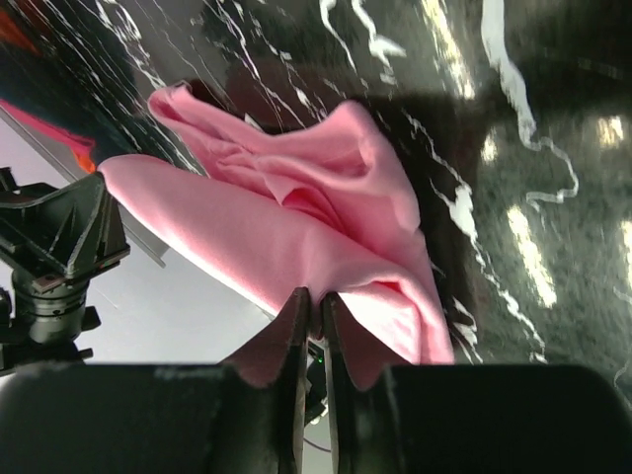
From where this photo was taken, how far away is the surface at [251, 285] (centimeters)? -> 17.2 cm.
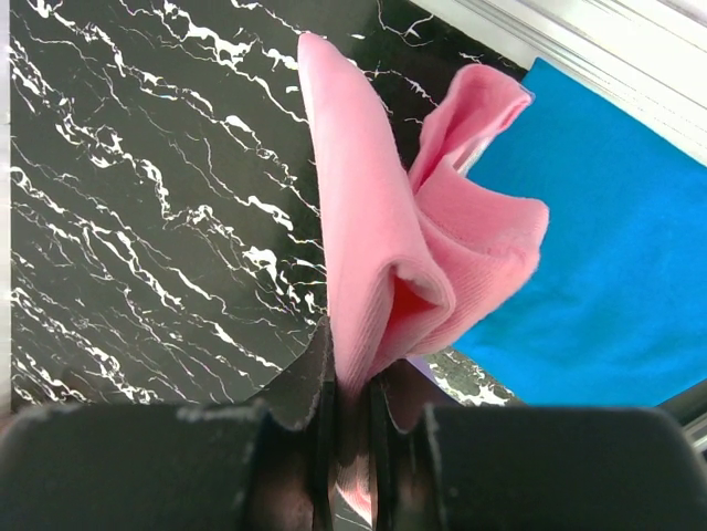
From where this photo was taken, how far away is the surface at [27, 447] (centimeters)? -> 3.2 cm.
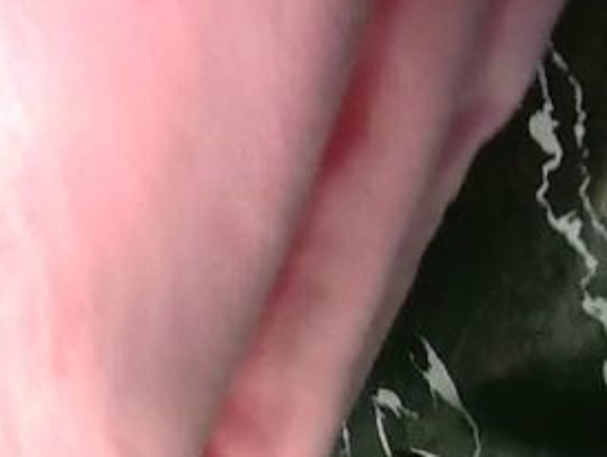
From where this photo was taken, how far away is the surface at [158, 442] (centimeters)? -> 12.7 cm.
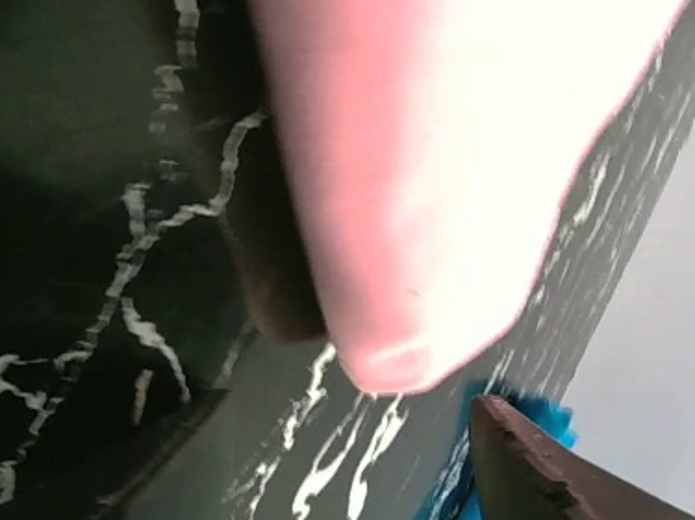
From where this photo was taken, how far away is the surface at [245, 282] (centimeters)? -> 14.5 cm.
